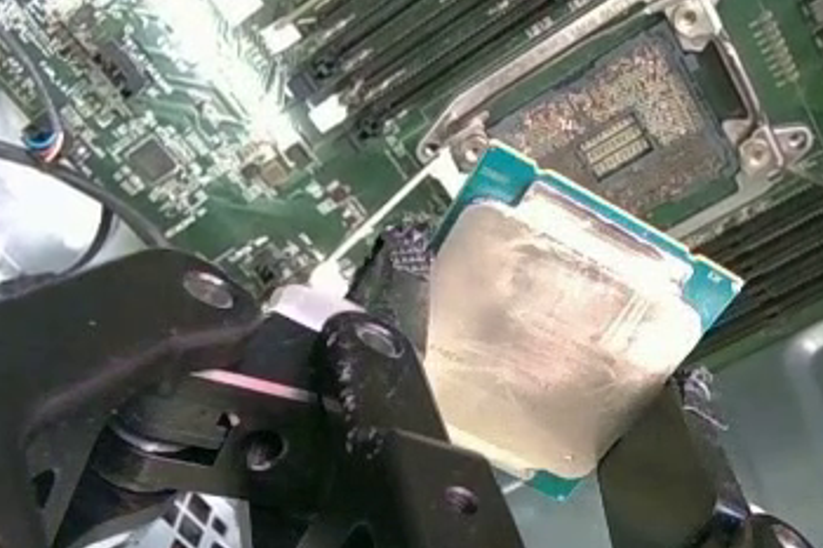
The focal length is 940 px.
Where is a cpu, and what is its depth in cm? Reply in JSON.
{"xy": [570, 330], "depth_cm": 14.4}
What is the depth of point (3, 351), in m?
0.080
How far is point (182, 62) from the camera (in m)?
0.268
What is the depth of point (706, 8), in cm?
25.3
